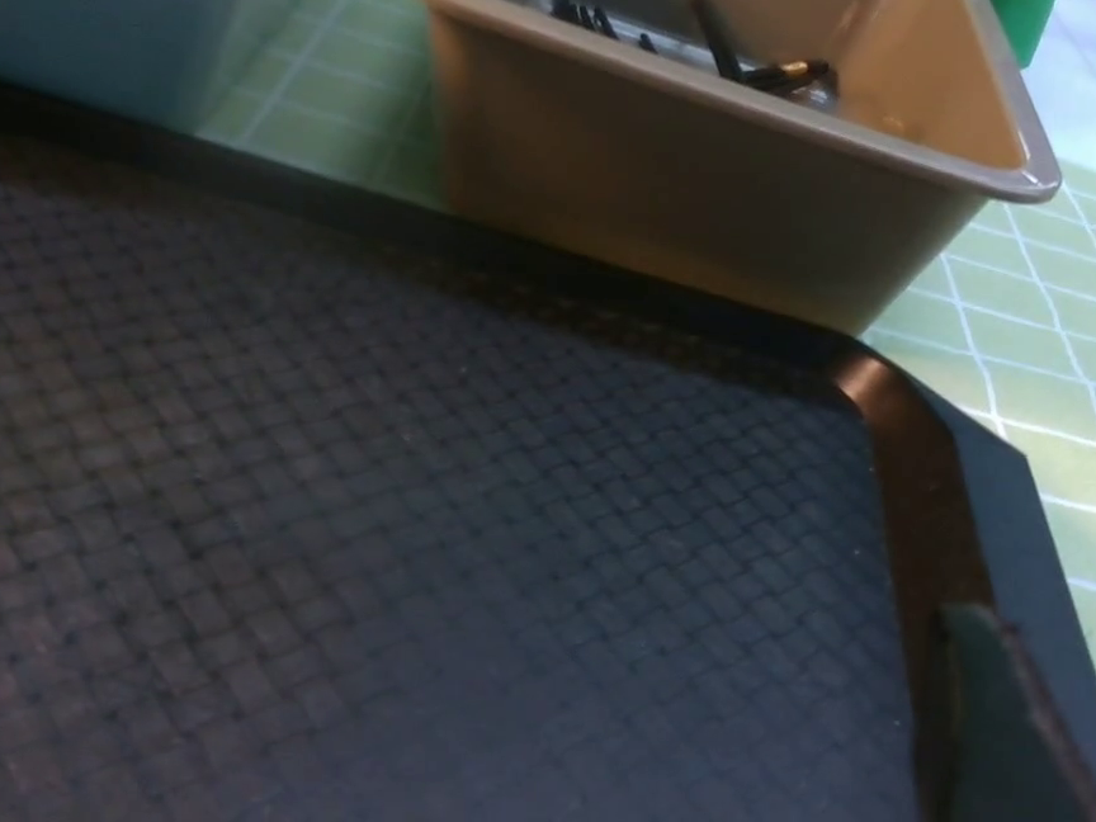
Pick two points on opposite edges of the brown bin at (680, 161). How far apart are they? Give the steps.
Physical size ≈ 20.6 cm
Edges: (440, 122), (1039, 122)
Apparent size = 1039 - 440 = 599 px
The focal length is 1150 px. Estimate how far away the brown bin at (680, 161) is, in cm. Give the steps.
Distance = focal length * physical size / apparent size = 1150 * 20.6 / 599 = 39.5 cm
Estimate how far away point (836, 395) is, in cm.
39.1
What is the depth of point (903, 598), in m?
0.316
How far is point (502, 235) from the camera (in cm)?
39.2
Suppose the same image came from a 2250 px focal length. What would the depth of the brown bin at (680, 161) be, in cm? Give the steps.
Distance = focal length * physical size / apparent size = 2250 * 20.6 / 599 = 77.4 cm
